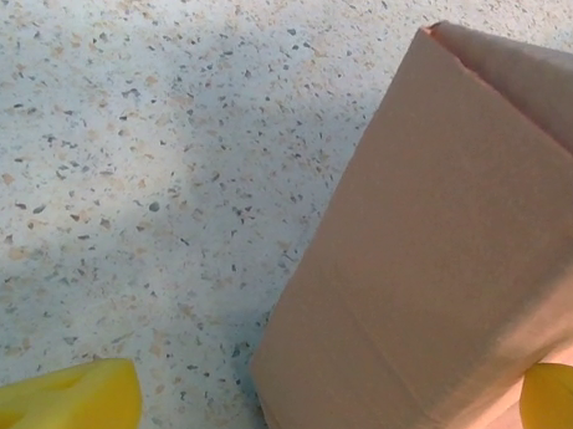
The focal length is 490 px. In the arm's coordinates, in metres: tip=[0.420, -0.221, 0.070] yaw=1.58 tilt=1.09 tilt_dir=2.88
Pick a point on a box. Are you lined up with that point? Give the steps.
Box: pixel (515, 205)
Going straight down, the gripper lands at: (239, 422)
Error right in the image ≈ 0.005 m
Error up in the image ≈ 0.016 m
Image right, in the arm's axes = (cos(yaw), sin(yaw)) = (cos(1.58), sin(1.58)) = (-0.009, 1.000)
Image up, in the arm's axes = (-sin(yaw), cos(yaw)) = (-1.000, -0.009)
Move = error right · image right + error up · image up = 0.005 · (-0.009, 1.000) + 0.016 · (-1.000, -0.009) = (-0.016, 0.005) m
Target = tip + move = (0.420, -0.221) + (-0.016, 0.005) = (0.404, -0.216) m
Distance to move = √((-0.016)² + 0.005²) = 0.017 m
Lined up (within 0.02 m)? 0.017 < 0.02, so yes
